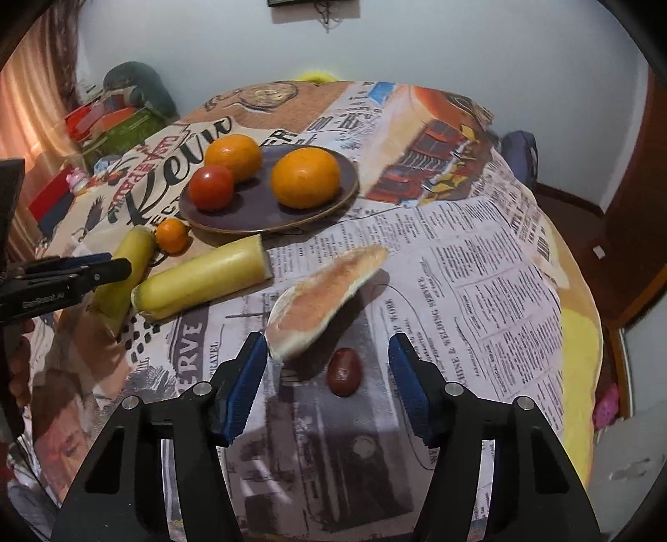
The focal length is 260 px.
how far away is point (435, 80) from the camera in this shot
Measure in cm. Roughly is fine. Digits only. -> 89
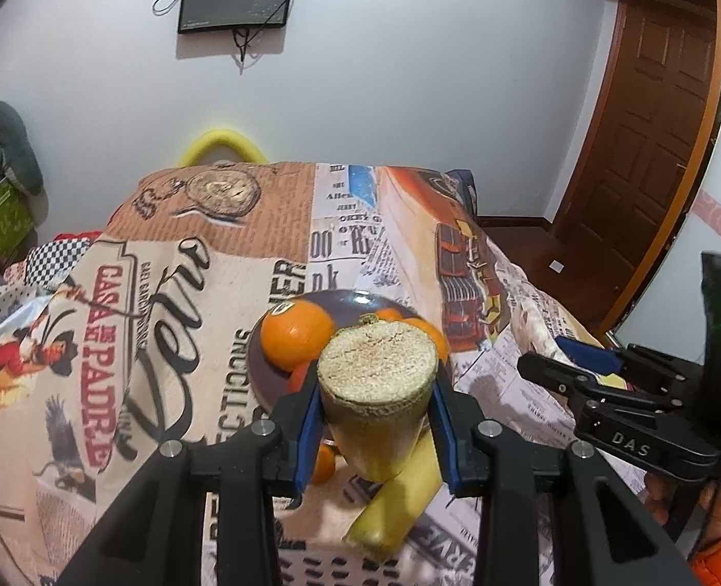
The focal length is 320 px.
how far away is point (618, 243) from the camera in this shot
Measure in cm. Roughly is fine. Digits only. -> 147
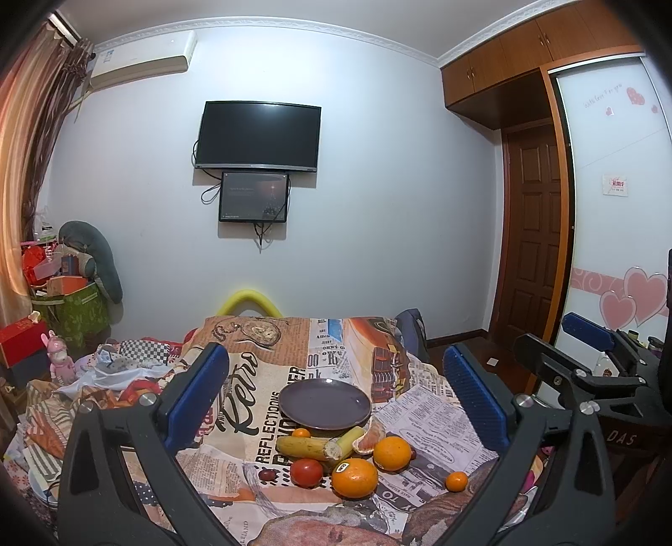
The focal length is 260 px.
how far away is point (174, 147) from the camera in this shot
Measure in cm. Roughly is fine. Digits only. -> 122
